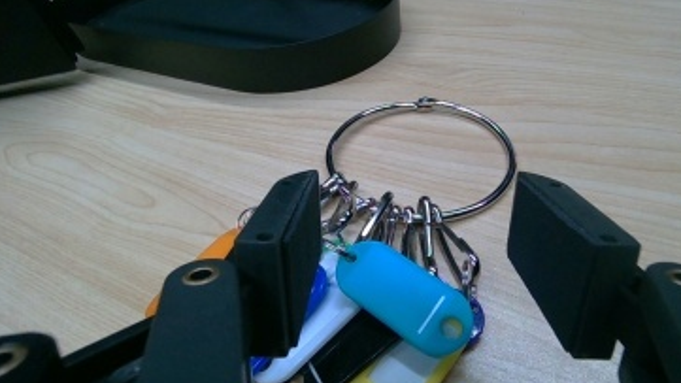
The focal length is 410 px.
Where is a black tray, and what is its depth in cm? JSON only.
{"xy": [259, 27], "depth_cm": 32.5}
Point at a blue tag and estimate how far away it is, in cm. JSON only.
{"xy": [408, 299], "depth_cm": 12.5}
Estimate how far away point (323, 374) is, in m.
0.123
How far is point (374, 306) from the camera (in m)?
0.126
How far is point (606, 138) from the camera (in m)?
0.198
